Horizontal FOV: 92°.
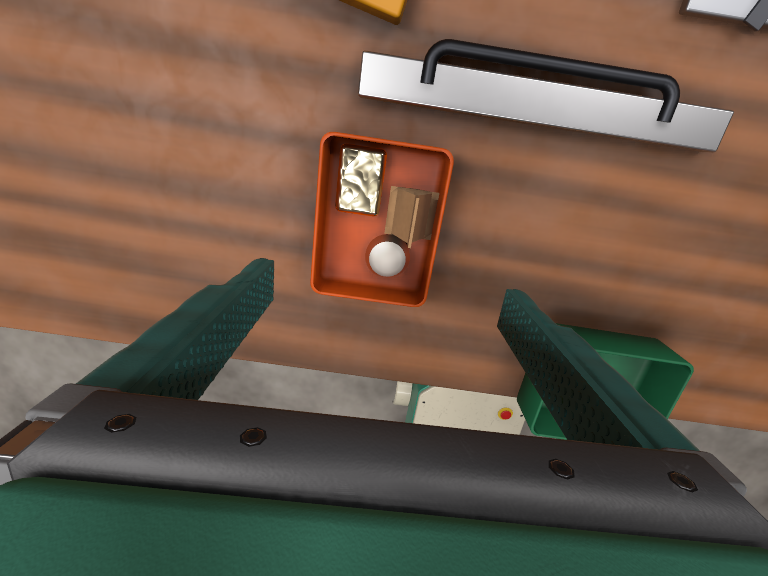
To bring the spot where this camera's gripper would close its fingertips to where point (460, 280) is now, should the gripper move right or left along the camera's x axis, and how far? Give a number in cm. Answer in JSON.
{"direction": "right", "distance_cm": 6.9}

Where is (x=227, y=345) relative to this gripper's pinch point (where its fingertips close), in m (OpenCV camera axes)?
(-0.064, 0.019, -0.063)

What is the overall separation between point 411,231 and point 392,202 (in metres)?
0.045

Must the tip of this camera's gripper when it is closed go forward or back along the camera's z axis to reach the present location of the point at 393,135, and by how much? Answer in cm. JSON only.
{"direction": "forward", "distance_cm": 9.2}

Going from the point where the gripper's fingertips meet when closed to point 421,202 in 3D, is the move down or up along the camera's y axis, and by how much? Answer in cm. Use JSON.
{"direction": "up", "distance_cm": 7.0}

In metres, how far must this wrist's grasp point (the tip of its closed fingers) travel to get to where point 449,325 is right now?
0.170

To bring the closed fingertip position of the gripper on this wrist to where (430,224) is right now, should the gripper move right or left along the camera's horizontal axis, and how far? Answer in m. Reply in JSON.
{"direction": "right", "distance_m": 0.037}

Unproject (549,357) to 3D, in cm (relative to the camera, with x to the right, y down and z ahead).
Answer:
(6.7, 2.8, 14.9)

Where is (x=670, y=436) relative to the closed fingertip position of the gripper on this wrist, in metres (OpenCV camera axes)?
(0.075, 0.037, -0.107)

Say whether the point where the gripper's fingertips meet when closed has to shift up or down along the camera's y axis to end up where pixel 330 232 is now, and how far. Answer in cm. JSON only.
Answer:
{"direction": "up", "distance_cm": 5.3}

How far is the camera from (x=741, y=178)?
1.003 feet

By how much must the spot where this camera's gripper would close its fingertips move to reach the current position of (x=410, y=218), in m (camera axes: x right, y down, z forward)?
(0.018, -0.058, 0.080)

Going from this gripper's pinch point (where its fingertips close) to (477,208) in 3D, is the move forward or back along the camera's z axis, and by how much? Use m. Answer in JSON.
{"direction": "forward", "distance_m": 0.112}

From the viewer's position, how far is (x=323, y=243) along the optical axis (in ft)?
1.083

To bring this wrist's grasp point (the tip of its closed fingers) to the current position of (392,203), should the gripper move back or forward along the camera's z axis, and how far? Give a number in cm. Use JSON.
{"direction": "forward", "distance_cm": 10.0}

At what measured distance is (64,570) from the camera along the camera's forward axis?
4.4cm

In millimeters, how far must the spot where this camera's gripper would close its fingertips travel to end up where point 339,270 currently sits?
142

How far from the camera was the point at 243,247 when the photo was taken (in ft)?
1.114

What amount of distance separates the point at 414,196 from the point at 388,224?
42 mm

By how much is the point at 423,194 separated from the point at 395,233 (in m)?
0.039
